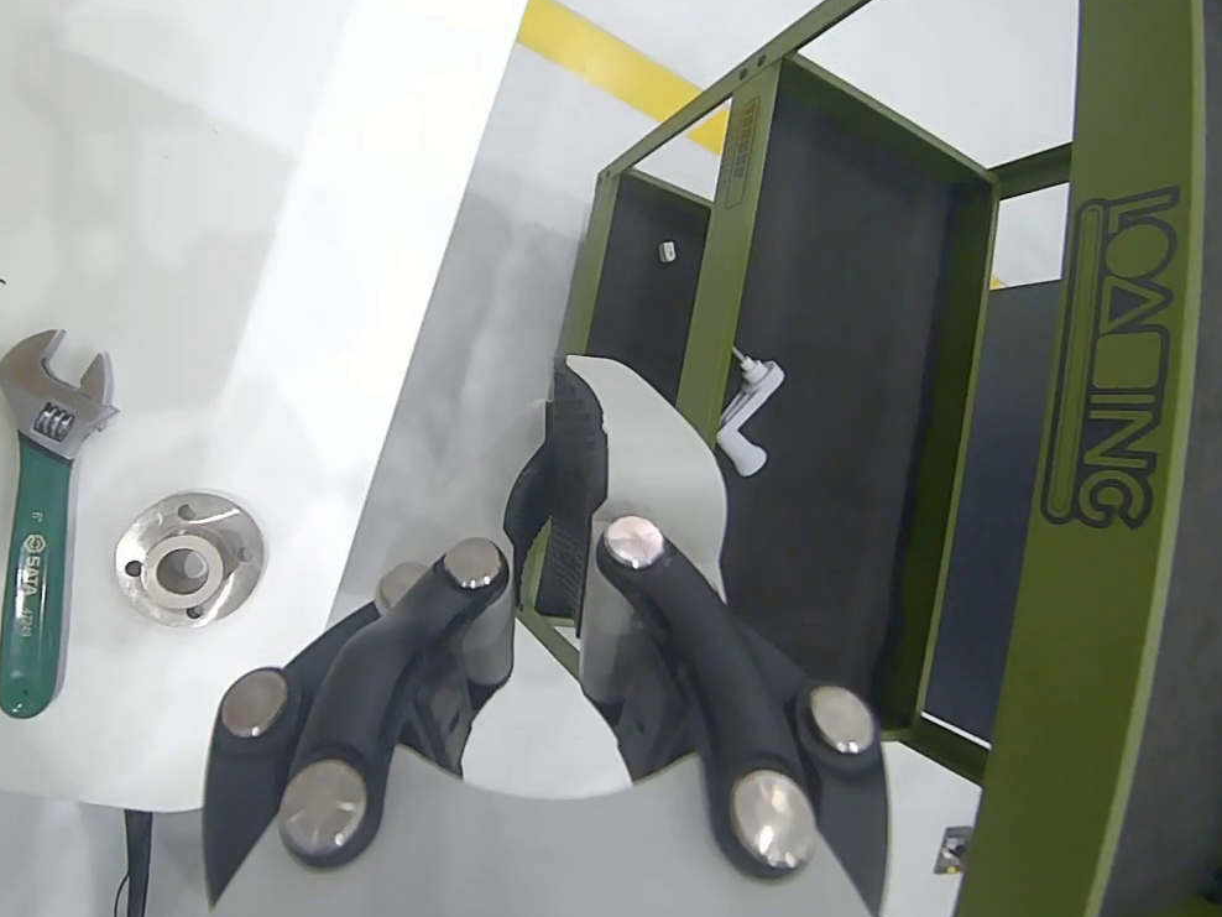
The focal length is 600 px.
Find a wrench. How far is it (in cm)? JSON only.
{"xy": [53, 416], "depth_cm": 23.1}
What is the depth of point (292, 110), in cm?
26.7
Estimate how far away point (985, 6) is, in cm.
141.4
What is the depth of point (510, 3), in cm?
30.3
